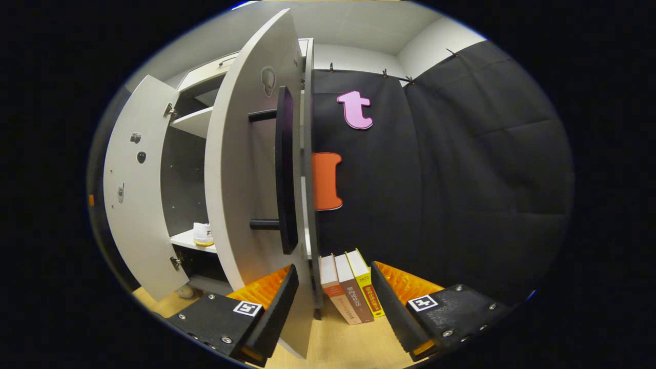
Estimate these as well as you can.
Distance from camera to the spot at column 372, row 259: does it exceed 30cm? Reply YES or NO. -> YES.
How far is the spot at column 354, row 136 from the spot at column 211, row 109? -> 59.3cm.
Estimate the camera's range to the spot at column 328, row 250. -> 64.4cm.
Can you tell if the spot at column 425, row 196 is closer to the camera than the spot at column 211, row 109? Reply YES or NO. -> NO.
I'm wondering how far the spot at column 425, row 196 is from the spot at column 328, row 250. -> 55.3cm.
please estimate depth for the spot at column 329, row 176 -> 64.1cm.
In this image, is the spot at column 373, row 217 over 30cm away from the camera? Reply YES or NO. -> YES.
